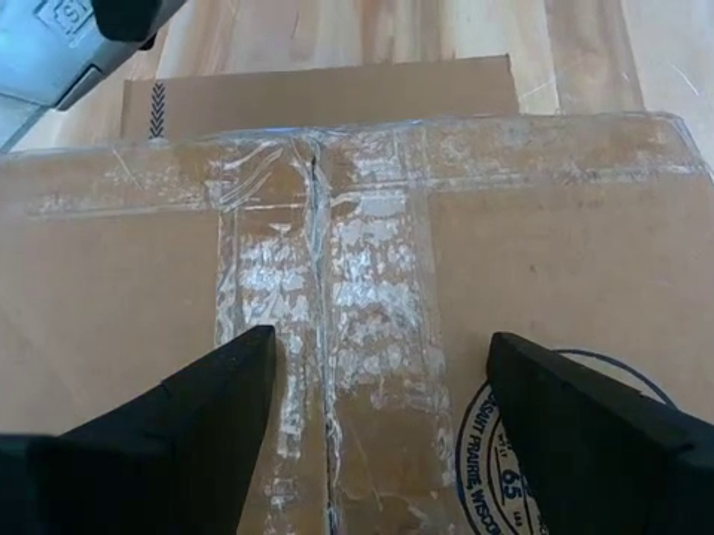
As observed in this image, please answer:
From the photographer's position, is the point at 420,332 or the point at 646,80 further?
the point at 646,80

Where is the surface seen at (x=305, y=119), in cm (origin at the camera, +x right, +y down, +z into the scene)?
(-2.5, -7.2, 23.3)

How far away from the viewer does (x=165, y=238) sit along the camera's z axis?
12.3cm

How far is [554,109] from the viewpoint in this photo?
0.241m

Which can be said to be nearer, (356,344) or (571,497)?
(571,497)

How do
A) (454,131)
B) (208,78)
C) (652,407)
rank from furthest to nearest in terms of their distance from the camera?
(208,78) > (454,131) > (652,407)

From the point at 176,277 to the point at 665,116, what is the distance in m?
0.142

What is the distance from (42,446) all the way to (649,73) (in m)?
0.298

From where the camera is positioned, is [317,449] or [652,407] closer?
[652,407]

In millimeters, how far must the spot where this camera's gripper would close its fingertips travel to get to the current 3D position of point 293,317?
23

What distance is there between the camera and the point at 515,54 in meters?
0.254

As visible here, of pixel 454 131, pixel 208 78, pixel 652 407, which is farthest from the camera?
pixel 208 78

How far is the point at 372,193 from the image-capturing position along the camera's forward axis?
0.419 feet

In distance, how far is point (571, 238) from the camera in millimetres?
124

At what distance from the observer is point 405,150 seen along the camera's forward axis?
133 mm

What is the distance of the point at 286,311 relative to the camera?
116mm

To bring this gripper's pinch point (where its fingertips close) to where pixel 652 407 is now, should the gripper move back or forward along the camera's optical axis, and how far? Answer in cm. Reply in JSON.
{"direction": "back", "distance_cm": 3.9}

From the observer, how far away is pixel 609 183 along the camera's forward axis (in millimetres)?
131

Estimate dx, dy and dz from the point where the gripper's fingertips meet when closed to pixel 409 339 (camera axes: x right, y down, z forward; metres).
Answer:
(0.006, -0.003, 0.003)

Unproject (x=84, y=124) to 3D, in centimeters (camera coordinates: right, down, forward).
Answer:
(-13.8, -7.2, 23.6)

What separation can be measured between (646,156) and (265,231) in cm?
10.5

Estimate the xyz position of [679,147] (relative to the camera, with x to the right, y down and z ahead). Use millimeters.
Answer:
(89, -33, 135)

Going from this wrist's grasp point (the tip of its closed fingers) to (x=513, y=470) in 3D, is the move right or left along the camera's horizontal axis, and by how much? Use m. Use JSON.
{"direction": "right", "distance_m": 0.027}

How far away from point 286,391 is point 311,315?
1.9 cm

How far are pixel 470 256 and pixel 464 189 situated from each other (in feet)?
0.063

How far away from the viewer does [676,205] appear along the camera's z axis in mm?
129

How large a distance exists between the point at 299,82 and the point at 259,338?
0.180 m
